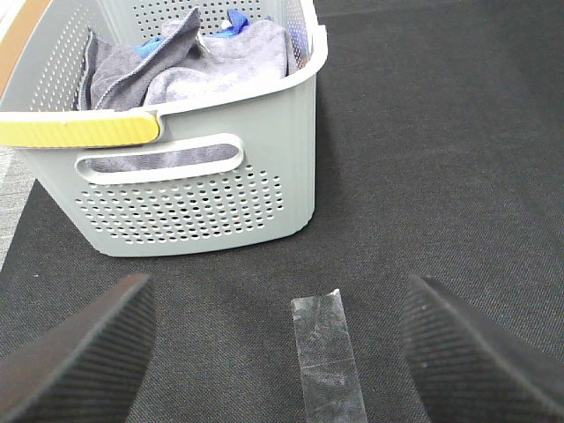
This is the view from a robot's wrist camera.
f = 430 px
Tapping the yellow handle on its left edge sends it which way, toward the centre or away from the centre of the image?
toward the centre
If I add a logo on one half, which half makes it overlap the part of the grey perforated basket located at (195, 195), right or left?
left
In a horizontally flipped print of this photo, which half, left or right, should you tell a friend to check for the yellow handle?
right
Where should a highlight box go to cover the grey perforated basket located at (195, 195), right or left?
left
